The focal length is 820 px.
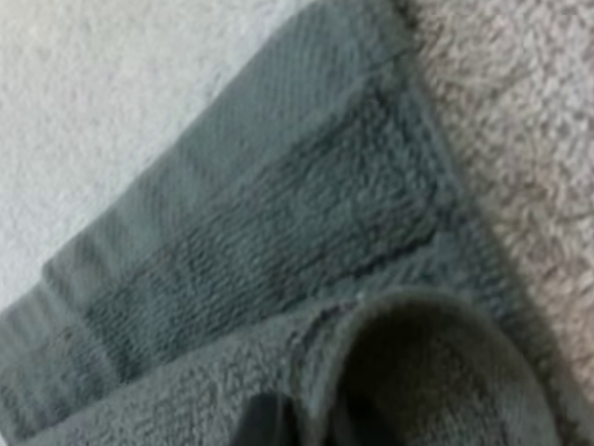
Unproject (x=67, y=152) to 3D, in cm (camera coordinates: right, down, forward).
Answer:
(-6.7, -2.0, 24.0)

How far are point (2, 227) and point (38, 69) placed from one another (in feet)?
0.239

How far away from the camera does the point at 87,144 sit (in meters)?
0.230

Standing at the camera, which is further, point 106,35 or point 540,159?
point 106,35

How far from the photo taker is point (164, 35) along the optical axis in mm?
192

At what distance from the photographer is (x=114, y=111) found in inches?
8.50

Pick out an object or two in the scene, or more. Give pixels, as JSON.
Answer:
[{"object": "towel", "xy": [277, 225]}]

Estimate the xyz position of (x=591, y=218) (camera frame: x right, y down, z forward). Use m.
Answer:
(0.044, -0.001, 0.127)

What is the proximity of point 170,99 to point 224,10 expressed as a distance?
0.031m

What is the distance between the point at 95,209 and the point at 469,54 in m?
0.122

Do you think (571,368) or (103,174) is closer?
(571,368)

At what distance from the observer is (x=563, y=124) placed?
0.415ft

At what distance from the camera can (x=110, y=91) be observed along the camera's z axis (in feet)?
0.705

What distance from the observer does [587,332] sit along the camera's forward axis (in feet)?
0.434

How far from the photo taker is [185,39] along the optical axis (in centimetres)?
18.7

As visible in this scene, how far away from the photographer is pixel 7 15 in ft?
0.798

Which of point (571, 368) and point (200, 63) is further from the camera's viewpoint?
point (200, 63)

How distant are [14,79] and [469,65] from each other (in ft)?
0.533
